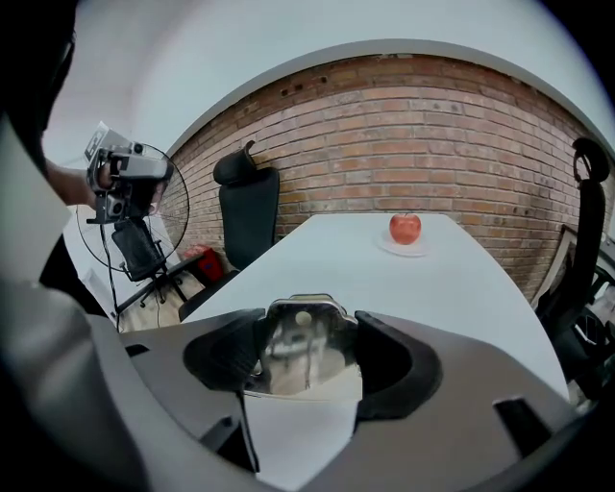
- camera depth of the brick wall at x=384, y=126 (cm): 44.5
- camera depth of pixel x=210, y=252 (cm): 120.6
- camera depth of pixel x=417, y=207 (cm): 53.4
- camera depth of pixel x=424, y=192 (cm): 49.8
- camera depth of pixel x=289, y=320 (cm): 7.6
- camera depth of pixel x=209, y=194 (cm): 98.2
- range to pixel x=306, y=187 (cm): 69.0
